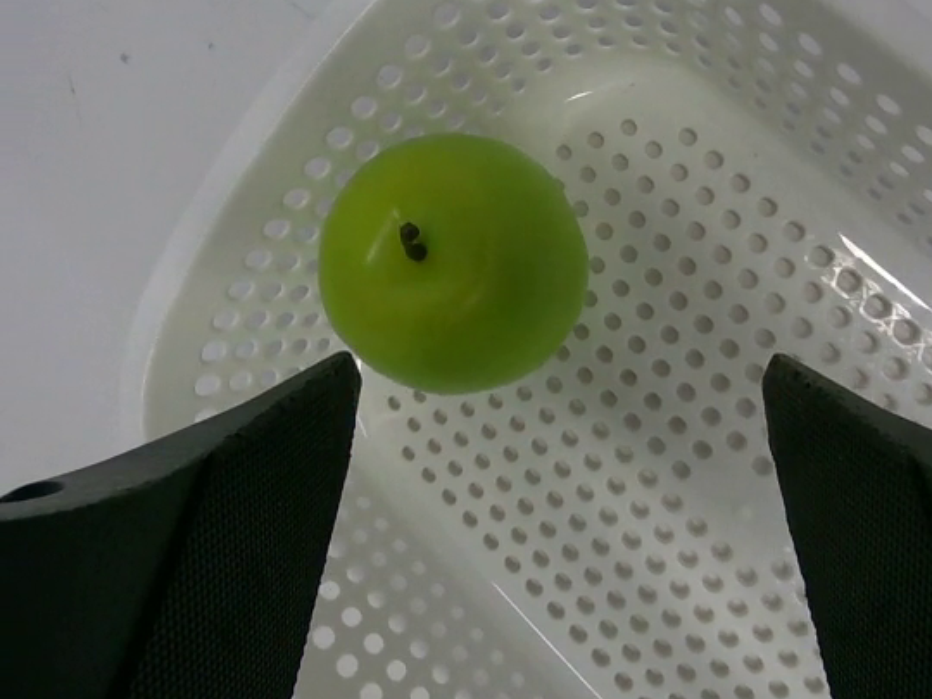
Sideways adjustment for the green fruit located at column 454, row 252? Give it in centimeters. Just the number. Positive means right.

-2.8

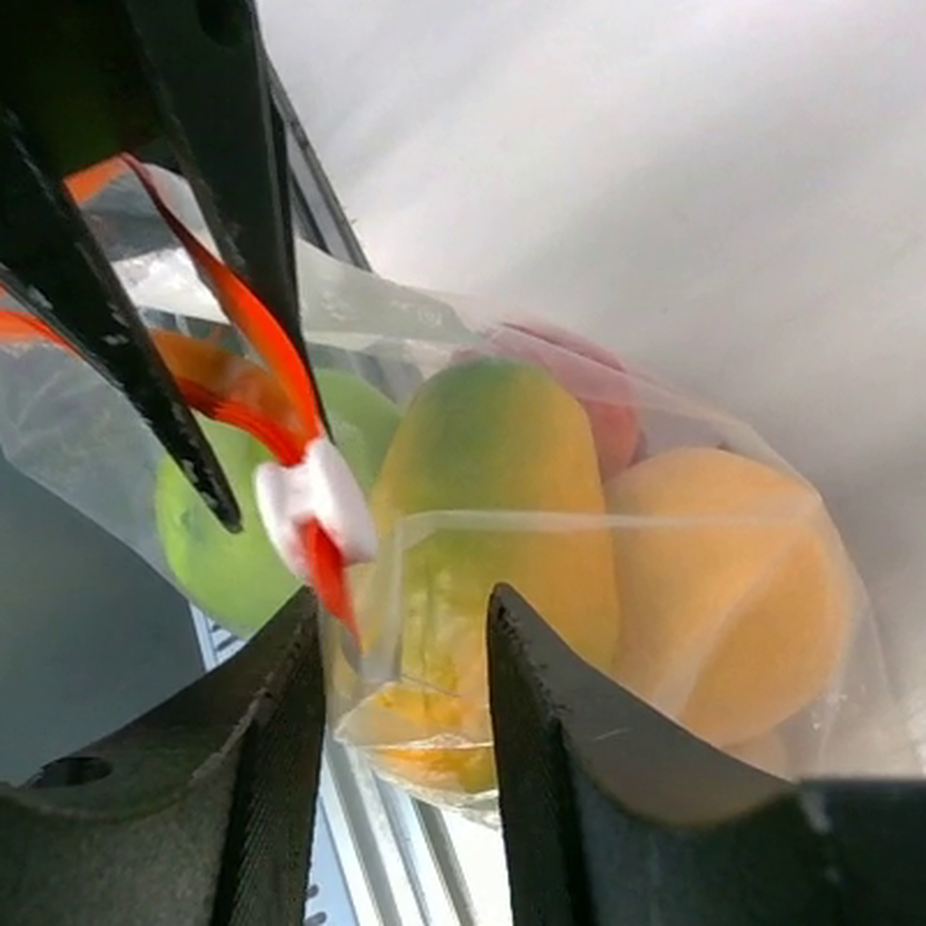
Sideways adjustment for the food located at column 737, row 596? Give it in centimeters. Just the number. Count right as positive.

9.5

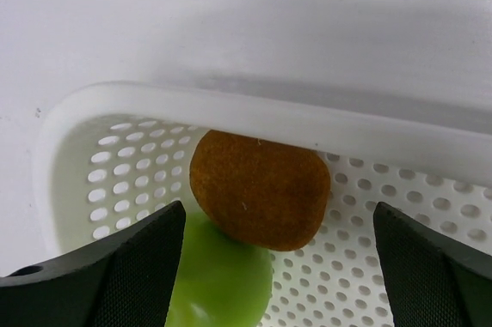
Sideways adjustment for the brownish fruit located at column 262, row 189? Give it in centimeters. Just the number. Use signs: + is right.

-0.6

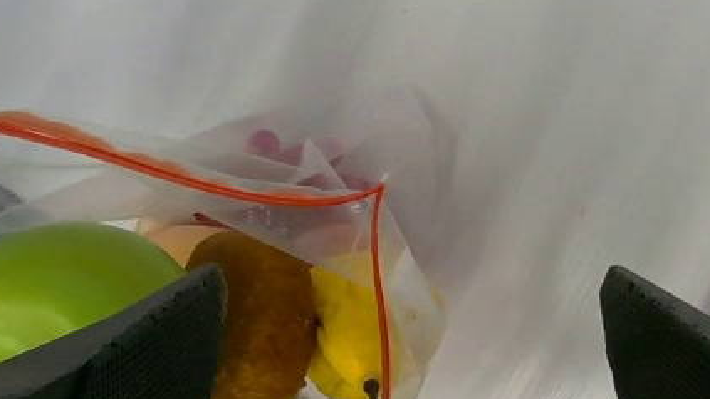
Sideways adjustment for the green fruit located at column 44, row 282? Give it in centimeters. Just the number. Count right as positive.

-9.6

